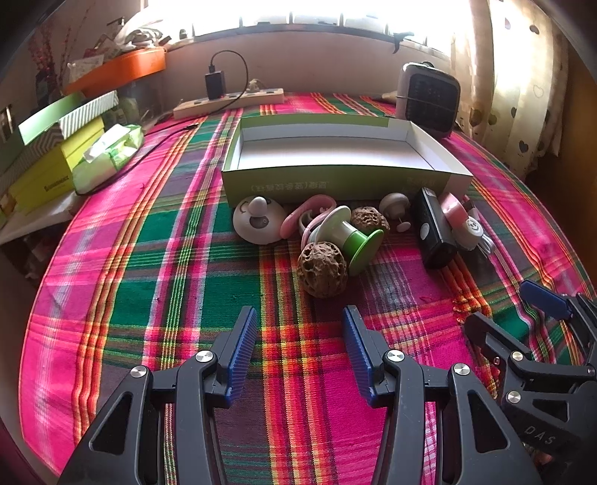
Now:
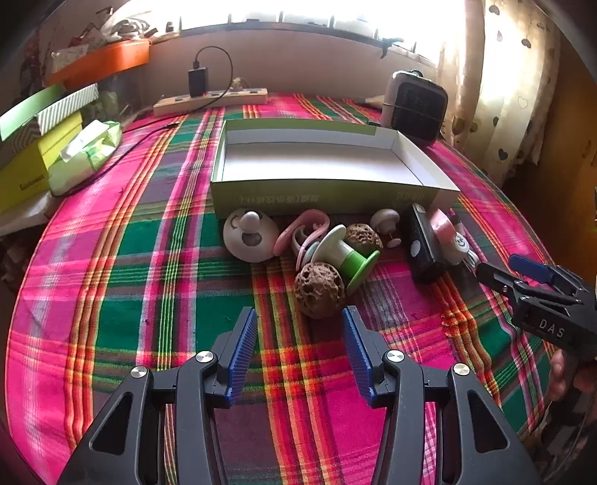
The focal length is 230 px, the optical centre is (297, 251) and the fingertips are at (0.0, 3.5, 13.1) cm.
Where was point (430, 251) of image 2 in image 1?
[439, 232]
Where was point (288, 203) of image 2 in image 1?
[297, 189]
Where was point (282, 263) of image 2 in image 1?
[290, 245]
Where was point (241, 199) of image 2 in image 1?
[252, 187]
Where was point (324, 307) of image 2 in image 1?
[324, 284]
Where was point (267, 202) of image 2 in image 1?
[276, 189]
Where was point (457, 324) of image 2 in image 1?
[470, 310]
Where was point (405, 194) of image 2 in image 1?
[415, 179]
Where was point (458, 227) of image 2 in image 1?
[472, 211]
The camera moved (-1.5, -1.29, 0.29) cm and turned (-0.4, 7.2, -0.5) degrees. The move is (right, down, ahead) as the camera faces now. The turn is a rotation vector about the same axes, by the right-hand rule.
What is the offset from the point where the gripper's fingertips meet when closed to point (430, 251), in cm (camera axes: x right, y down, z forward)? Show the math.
Same point in image 1: (439, 232)
Lens distortion: too large to triangulate
Estimated depth ≈ 14.0 cm
Right of the camera ≈ 9.2 cm
Down from the camera ≈ 0.0 cm
Offset = (right, down, depth) − fingertips = (9.2, 0.0, 14.0) − (0.0, 3.5, 13.1) = (9.2, -3.5, 0.9) cm
Between the fingers? no
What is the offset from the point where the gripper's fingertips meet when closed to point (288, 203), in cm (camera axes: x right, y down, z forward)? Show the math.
Same point in image 1: (297, 189)
Lens distortion: small
Without the rotation = (297, 189) rotated by (0.4, -7.2, 0.5) degrees = (268, 187)
Shift in x = 268 − 288 = -20 px
Pixels from centre = 268 − 297 = -29 px
Depth = (focal length × move right − pixels from centre × move ahead) ÷ shift = (230 × (-1.5) − (-29) × 0.29) ÷ (-20) = (-345 − (-8.41)) ÷ (-20) = -336.59 ÷ (-20) = 16.8 cm
Right of the camera = (x − centre x) × depth ÷ focal length = (288 − 297) × 16.8 ÷ 230 = -0.7 cm
Down from the camera = (y − centre y) × depth ÷ focal length = (203 − 251) × 16.8 ÷ 230 = -3.5 cm
Offset = (right, down, depth) − fingertips = (-0.7, -3.5, 16.8) − (0.0, 3.5, 13.1) = (-0.7, -7.0, 3.7) cm
Between the fingers? no
